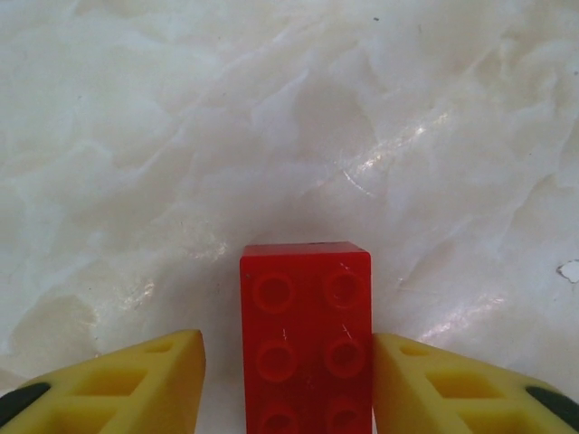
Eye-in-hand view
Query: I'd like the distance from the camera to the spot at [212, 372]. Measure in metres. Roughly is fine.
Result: ~0.10 metres
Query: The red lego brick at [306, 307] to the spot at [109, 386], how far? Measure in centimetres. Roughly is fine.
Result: ~4 centimetres
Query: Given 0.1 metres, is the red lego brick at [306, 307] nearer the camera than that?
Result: yes
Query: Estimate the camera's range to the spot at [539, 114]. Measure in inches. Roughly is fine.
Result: ~4 inches
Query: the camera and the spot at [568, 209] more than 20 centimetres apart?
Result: no
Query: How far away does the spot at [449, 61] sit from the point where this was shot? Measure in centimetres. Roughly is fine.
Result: ~10 centimetres
